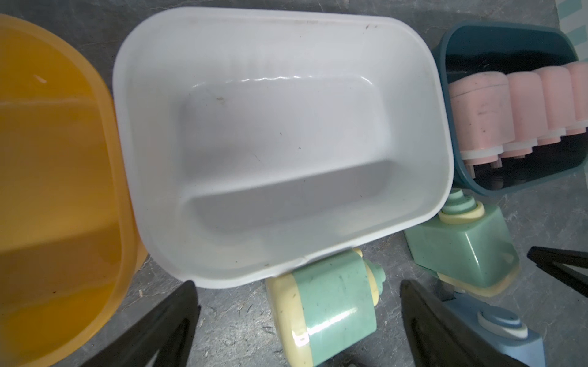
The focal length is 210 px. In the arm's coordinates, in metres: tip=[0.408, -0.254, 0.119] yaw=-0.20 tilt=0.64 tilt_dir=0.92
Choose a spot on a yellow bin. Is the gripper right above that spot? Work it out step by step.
Yellow bin: at (72, 250)
Spot straight below the gripper: (278, 268)
Offset right in the image ≈ -0.139 m
Offset up in the image ≈ 0.007 m
Image right, in the arm's axes = (cos(yaw), sin(yaw)) = (cos(-0.20), sin(-0.20)) = (0.980, -0.199)
Image up, in the arm's axes = (-sin(yaw), cos(yaw)) = (0.199, 0.980)
Move = offset right · image right + offset up · image up = -0.139 · (0.980, -0.199) + 0.007 · (0.199, 0.980) = (-0.135, 0.035) m
Goal = tip + move = (0.408, -0.254) + (-0.135, 0.035) = (0.273, -0.219) m
Distance to move = √((-0.135)² + 0.035²) = 0.139 m
Lined up (within 0.02 m)? 0.139 ≥ 0.02, so no
